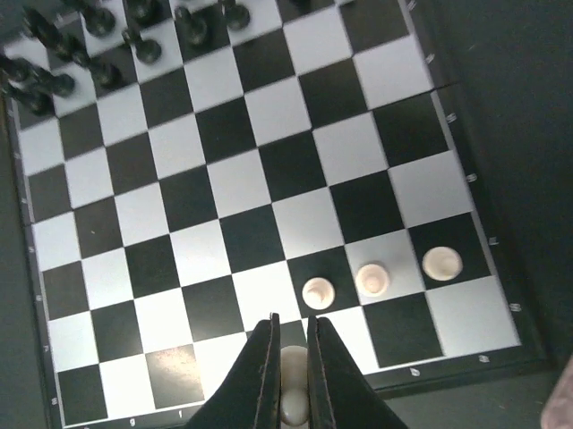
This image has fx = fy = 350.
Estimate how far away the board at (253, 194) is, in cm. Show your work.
Real size ≈ 27.0 cm
Opposite edges: (25, 230), (473, 161)
Size in the image = √((473 − 25)² + (230 − 161)²) = 453 px
Distance = focal length × real size ÷ size in the image = 350 × 27.0 ÷ 453 = 20.9 cm
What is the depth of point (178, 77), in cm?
20.9
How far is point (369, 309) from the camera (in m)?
0.17
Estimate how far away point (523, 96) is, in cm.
18.0
